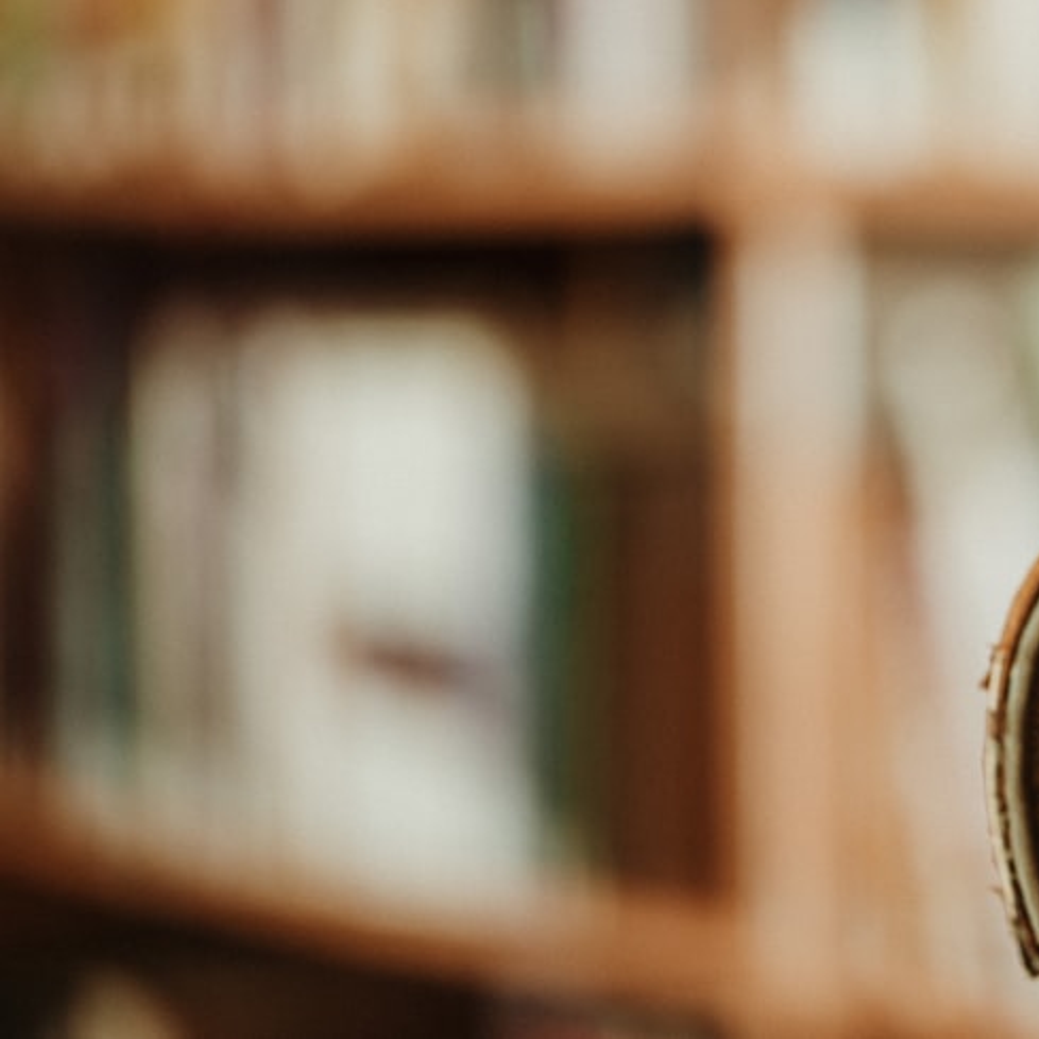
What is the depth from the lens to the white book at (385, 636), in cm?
140.3
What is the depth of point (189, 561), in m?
1.527
